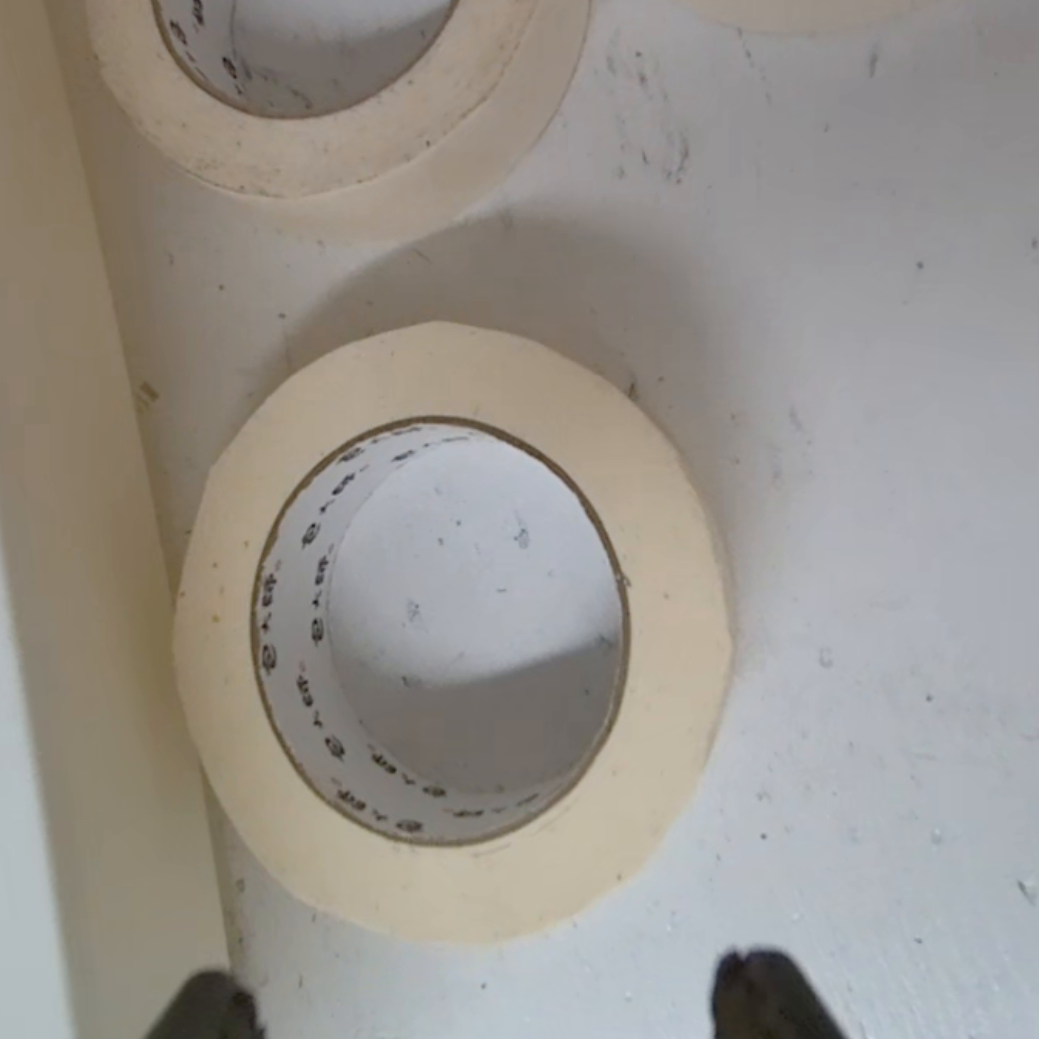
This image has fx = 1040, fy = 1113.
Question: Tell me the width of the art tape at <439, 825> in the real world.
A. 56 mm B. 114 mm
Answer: B.

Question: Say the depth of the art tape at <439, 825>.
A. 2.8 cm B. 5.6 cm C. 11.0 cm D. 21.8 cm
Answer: D.

